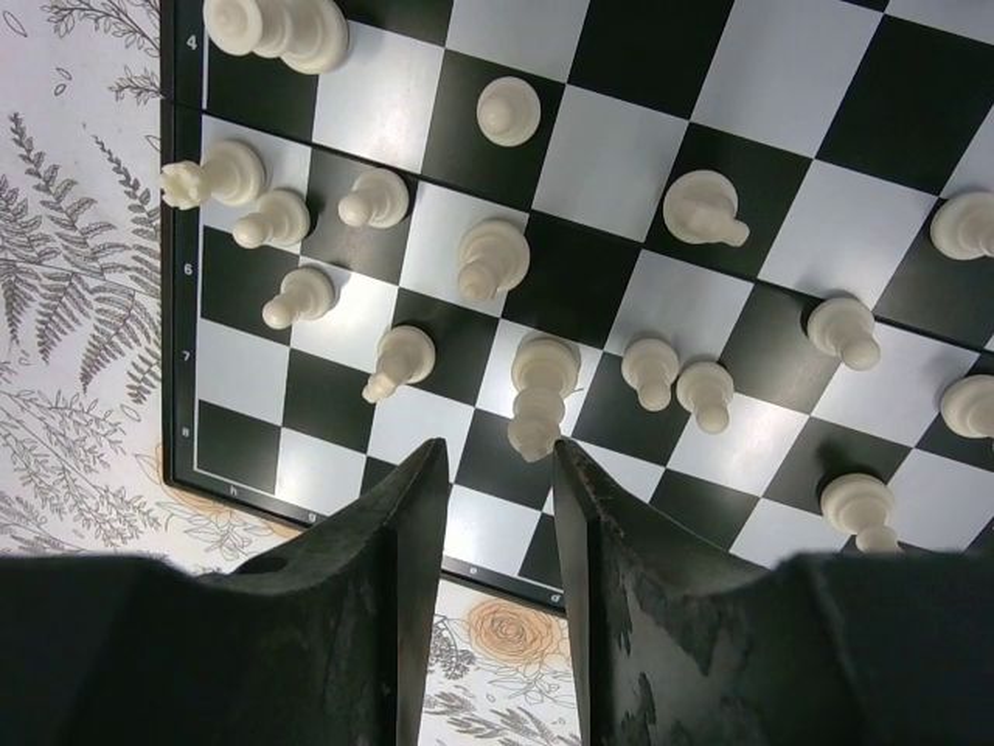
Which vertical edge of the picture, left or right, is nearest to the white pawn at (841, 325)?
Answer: Right
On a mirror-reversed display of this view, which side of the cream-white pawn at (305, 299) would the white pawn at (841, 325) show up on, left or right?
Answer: Left
